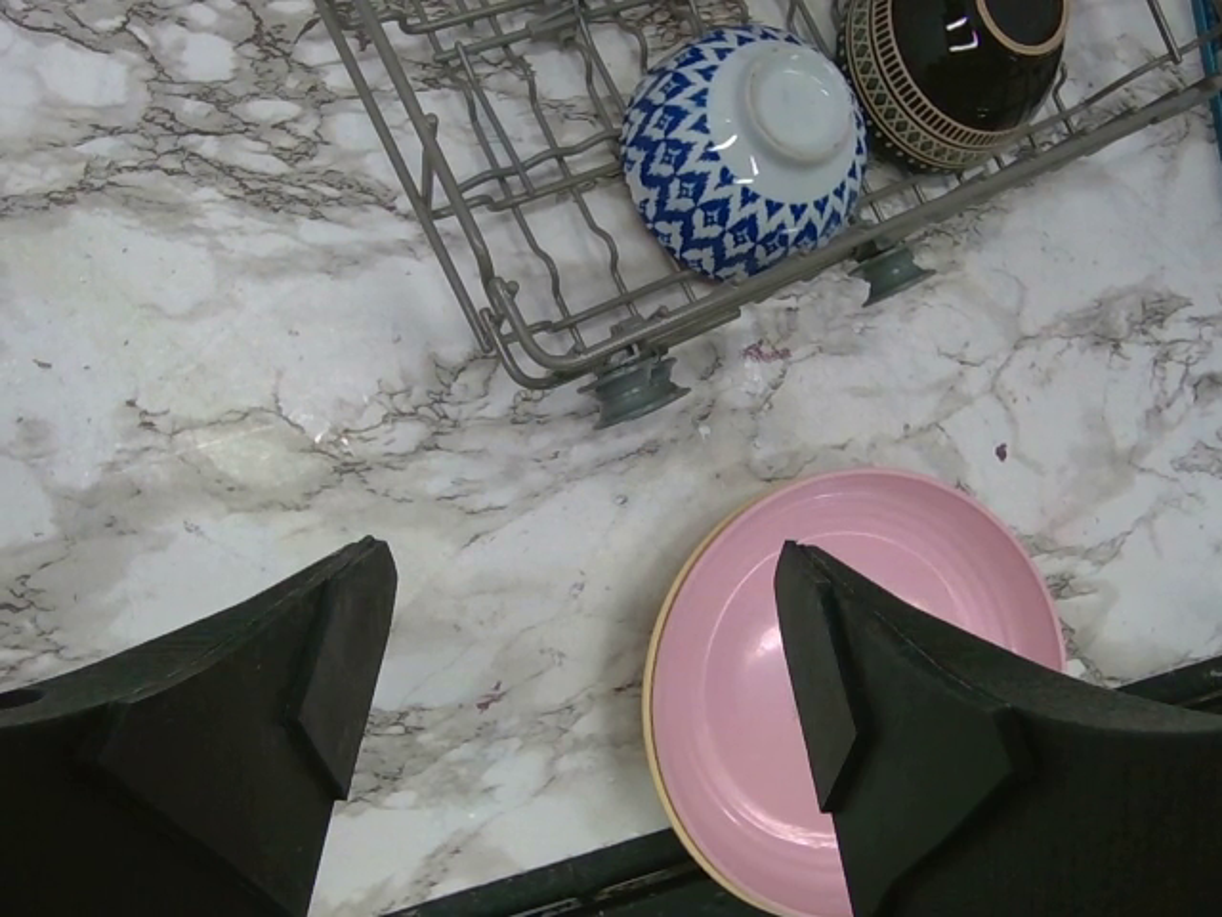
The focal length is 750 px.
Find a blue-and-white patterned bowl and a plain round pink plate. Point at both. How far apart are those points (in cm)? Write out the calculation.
Blue-and-white patterned bowl: pixel (745, 128), depth: about 29.7 cm
Plain round pink plate: pixel (722, 734), depth: about 33.3 cm
Gap across the image: about 25.4 cm
Depth gap = 33.3 - 29.7 = 3.6 cm
Distance = sqrt(gap across the image^2 + depth gap^2) = sqrt(25.4^2 + 3.6^2) = 25.7 cm
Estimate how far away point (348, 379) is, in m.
0.31
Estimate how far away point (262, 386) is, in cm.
30.3
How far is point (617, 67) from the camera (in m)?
0.35
